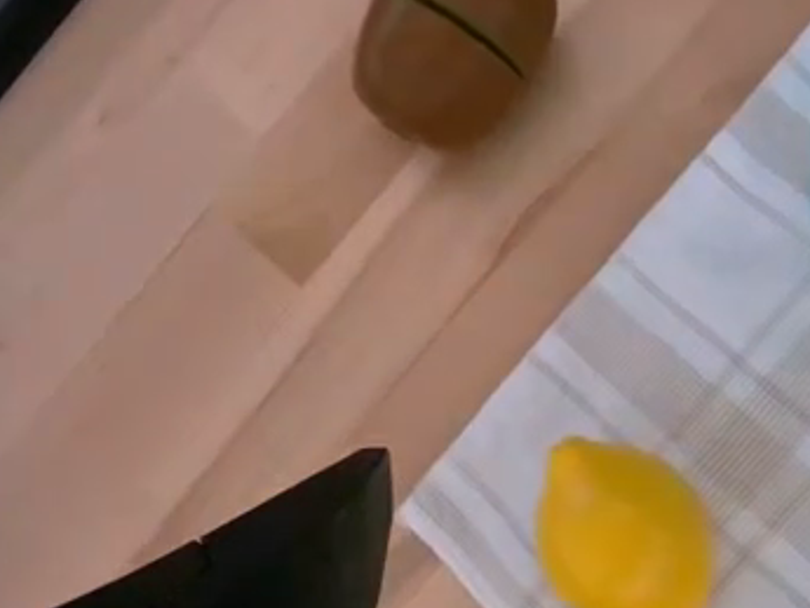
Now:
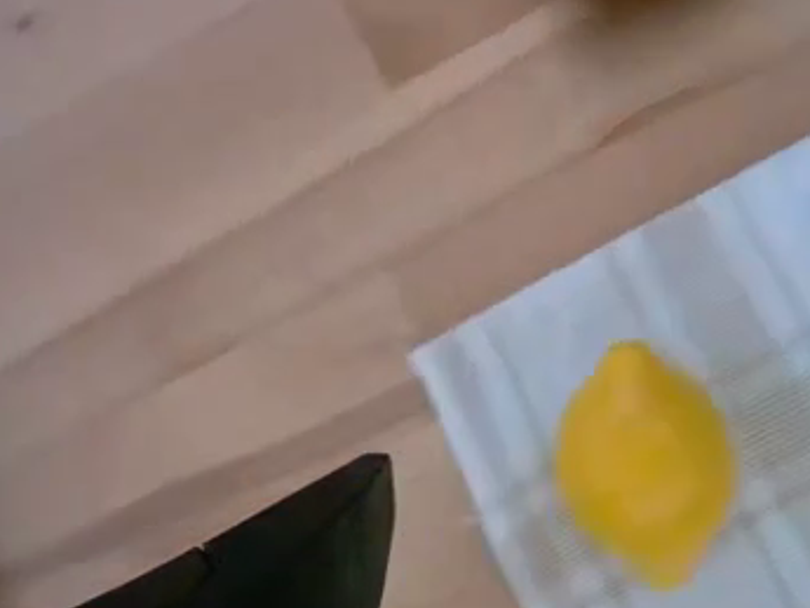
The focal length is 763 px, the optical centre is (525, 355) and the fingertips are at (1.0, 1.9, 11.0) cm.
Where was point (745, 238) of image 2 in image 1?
[650, 299]
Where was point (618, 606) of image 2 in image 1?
out of view
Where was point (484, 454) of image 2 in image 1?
[490, 581]
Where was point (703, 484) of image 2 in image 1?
[680, 545]
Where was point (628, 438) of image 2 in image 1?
[594, 529]
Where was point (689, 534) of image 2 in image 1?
[688, 594]
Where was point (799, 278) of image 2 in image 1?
[707, 317]
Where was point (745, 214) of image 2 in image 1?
[641, 277]
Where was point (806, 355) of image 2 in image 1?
[741, 384]
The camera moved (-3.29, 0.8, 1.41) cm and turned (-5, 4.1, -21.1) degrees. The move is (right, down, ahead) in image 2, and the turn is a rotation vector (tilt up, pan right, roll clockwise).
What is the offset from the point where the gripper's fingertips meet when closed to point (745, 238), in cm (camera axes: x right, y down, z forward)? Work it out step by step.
Match in image 1: (650, 299)
Lens distortion: small
With the camera's turn undone = (650, 299) rotated by (5, -4.1, 21.1) degrees = (620, 273)
Parallax in x = 620 - 745 = -125 px
Pixels from centre = 620 - 525 = 95 px
Depth = (focal length * move right - pixels from centre * move ahead) / parallax = (763 * (-3.29) - 95 * 1.41) / (-125) = (-2510.27 - 133.95) / (-125) = -2644.22 / (-125) = 21.2 cm
Right of the camera = (x - centre x) * depth / focal length = (745 - 525) * 21.2 / 763 = 6.1 cm
Down from the camera = (y - centre y) * depth / focal length = (238 - 355) * 21.2 / 763 = -3.3 cm
From the fingertips = (right, down, depth) - fingertips = (6.1, -3.3, 21.2) - (1.0, 1.9, 11.0) = (5.1, -5.2, 10.2) cm
Is that point where the fingertips would close? no
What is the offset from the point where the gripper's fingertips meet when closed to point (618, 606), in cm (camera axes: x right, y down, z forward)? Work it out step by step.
Match in image 1: out of view, so can't triangulate
Depth: about 20.1 cm
Right of the camera = (x - centre x) * depth / focal length = (618 - 525) * 20.1 / 763 = 2.4 cm
Down from the camera = (y - centre y) * depth / focal length = (606 - 355) * 20.1 / 763 = 6.6 cm
From the fingertips = (right, down, depth) - fingertips = (2.4, 6.6, 20.1) - (1.0, 1.9, 11.0) = (1.4, 4.7, 9.1) cm
Is that point where the fingertips would close? no
